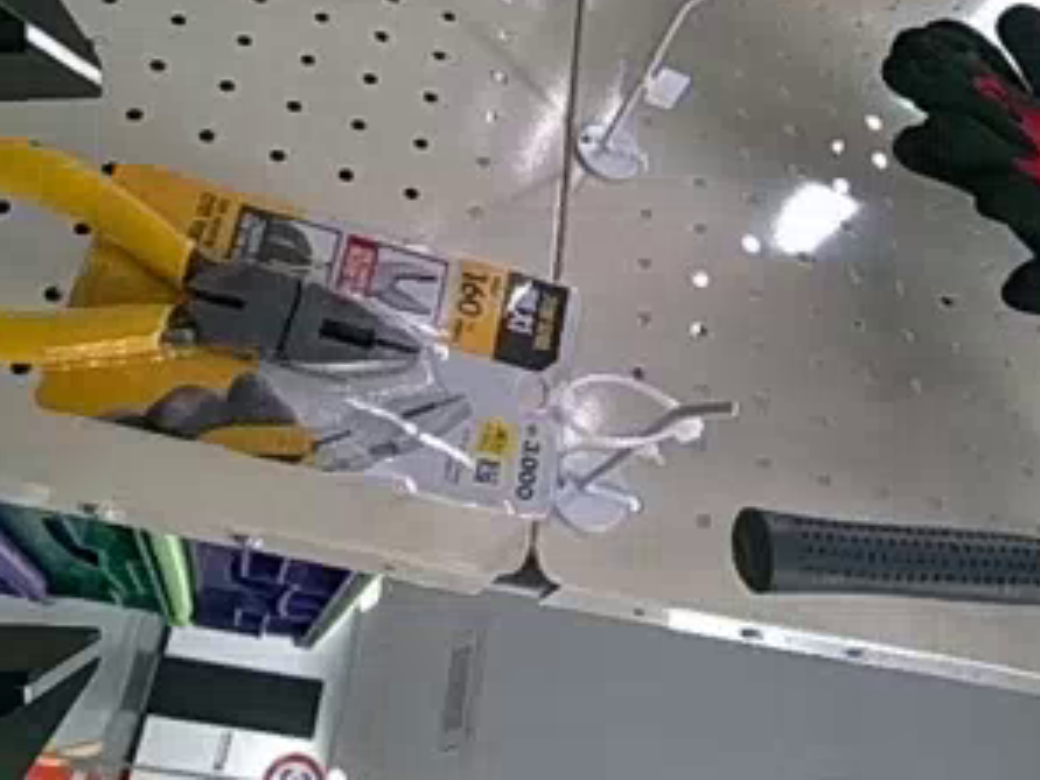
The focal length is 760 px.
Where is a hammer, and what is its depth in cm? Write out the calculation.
Position in the image: (947, 561)
Edges: (966, 599), (969, 529)
Apparent span = sqrt((969 - 966)^2 + (599 - 529)^2) = 70 px
Physical span: about 2.2 cm
Depth = focal length * physical span / apparent span = 760 * 2.2 / 70 = 23.9 cm
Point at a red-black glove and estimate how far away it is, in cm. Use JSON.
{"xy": [1034, 134], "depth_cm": 31.4}
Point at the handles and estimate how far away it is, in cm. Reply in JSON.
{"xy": [71, 355], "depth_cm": 17.9}
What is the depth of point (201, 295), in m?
0.185
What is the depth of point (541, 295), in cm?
22.0
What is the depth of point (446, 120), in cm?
34.8
